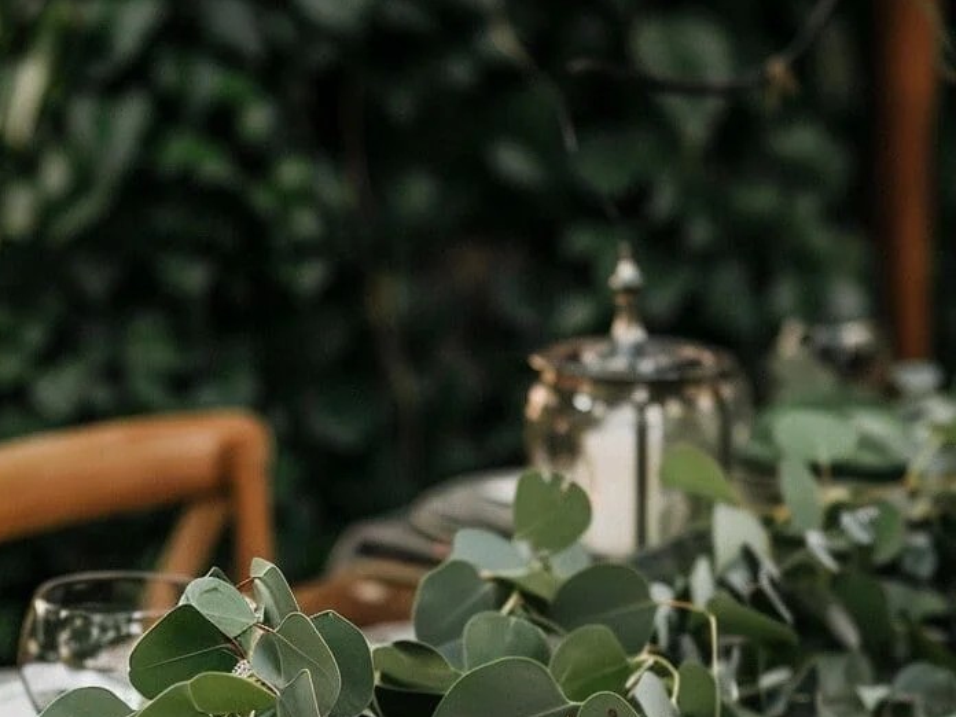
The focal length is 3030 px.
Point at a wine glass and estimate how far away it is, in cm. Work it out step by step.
Pixel: (89, 631)
Edge pixels: (22, 677), (176, 574)
Apparent size = sqrt((176 - 22)^2 + (677 - 574)^2) = 185 px
True size: about 11.3 cm
Distance from the camera = focal length * true size / apparent size = 3030 * 11.3 / 185 = 185.1 cm
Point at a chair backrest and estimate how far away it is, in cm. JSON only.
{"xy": [62, 499], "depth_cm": 263.7}
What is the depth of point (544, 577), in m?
1.697
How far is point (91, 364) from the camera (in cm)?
358.8
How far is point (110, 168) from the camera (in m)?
3.474
